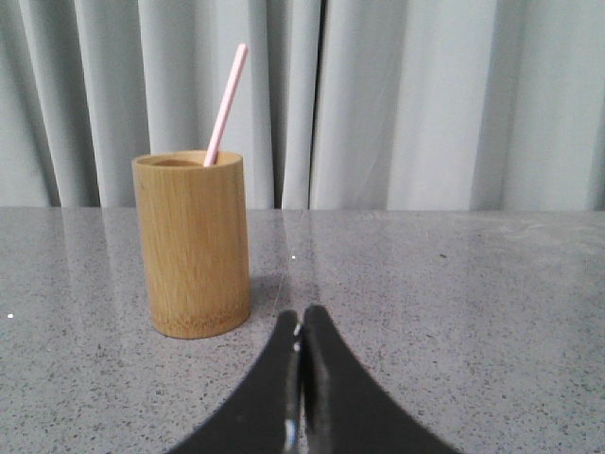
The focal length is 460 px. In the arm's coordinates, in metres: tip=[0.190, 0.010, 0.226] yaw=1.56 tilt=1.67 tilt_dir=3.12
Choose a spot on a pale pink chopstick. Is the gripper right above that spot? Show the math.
Pale pink chopstick: at (225, 103)
Where the gripper would land: below the image
Offset right in the image ≈ -0.063 m
Offset up in the image ≈ 0.293 m
Image right, in the arm's axes = (cos(yaw), sin(yaw)) = (cos(1.56), sin(1.56)) = (0.011, 1.000)
Image up, in the arm's axes = (-sin(yaw), cos(yaw)) = (-1.000, 0.011)
Move = offset right * image right + offset up * image up = -0.063 * (0.011, 1.000) + 0.293 * (-1.000, 0.011) = (-0.294, -0.060) m
New position = tip + move = (0.190, 0.010) + (-0.294, -0.060) = (-0.104, -0.050) m
Distance to move = sqrt((-0.294)^2 + (-0.060)^2) = 0.300 m
Lined up (within 0.02 m)? 0.300 >= 0.02, so no
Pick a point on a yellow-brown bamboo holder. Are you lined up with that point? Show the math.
Yellow-brown bamboo holder: at (193, 243)
Where the gripper would land: below the image
Offset right in the image ≈ -0.081 m
Offset up in the image ≈ 0.206 m
Image right, in the arm's axes = (cos(yaw), sin(yaw)) = (cos(1.56), sin(1.56)) = (0.011, 1.000)
Image up, in the arm's axes = (-sin(yaw), cos(yaw)) = (-1.000, 0.011)
Move = offset right * image right + offset up * image up = -0.081 * (0.011, 1.000) + 0.206 * (-1.000, 0.011) = (-0.207, -0.079) m
New position = tip + move = (0.190, 0.010) + (-0.207, -0.079) = (-0.017, -0.069) m
Distance to move = sqrt((-0.207)^2 + (-0.079)^2) = 0.222 m
Lined up (within 0.02 m)? 0.222 >= 0.02, so no
